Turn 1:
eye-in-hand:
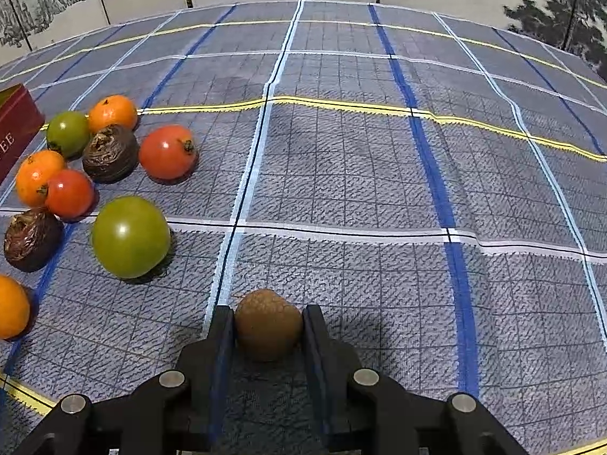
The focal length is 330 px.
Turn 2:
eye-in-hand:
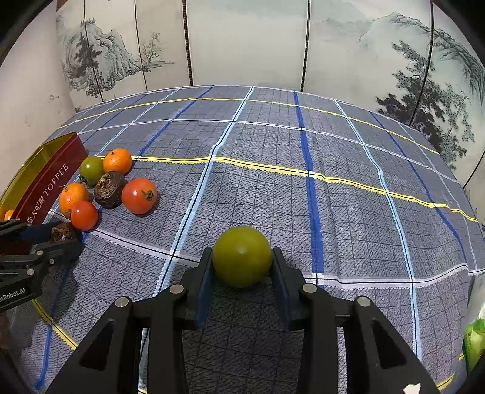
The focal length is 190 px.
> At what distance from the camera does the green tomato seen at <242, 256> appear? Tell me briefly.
About 0.093 m from the camera.
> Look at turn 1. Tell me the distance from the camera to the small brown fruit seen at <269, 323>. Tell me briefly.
It's roughly 0.106 m from the lens.
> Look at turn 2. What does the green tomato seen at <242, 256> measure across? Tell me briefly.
Around 0.033 m across.
